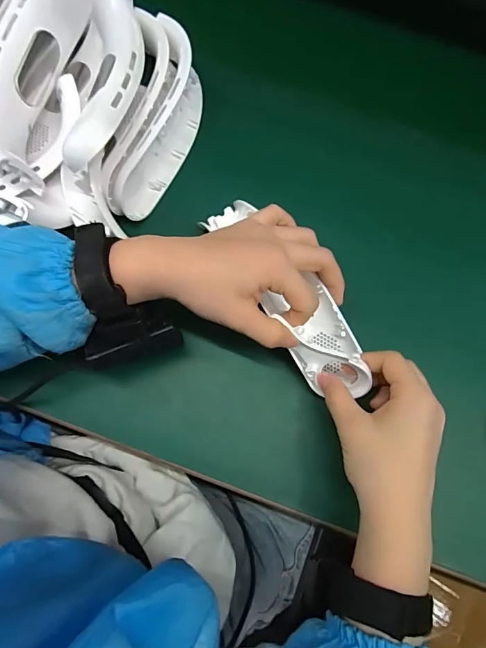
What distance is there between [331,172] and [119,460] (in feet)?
1.279

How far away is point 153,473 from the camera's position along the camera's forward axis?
0.424m

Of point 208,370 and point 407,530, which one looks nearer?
point 407,530

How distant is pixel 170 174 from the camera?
1.293ft

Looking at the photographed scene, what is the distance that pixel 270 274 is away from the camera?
271 mm

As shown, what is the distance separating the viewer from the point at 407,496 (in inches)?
9.46

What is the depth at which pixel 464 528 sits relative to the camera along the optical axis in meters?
0.310

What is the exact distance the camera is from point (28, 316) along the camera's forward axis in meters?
0.257

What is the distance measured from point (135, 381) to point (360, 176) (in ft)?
1.029

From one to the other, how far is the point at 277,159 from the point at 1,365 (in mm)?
341

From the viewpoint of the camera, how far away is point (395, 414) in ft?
0.857

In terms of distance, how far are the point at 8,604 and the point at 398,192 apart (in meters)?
0.446

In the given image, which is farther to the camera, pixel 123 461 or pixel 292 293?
pixel 123 461

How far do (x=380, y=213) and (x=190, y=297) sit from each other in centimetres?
25.1

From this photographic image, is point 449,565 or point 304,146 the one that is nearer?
point 449,565

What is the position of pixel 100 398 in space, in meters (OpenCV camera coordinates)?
(-0.120, 0.063, 0.338)

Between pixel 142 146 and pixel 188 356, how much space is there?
0.185 meters

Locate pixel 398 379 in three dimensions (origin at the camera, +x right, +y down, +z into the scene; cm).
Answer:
(10.9, 3.9, 27.2)

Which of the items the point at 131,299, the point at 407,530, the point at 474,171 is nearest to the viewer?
the point at 407,530

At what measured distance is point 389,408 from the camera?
0.868 feet

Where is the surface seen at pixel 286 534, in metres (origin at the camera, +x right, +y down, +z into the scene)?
(0.054, 0.257, 0.472)

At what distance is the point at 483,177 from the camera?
0.397m

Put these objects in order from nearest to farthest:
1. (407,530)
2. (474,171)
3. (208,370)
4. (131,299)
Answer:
(407,530) < (131,299) < (208,370) < (474,171)
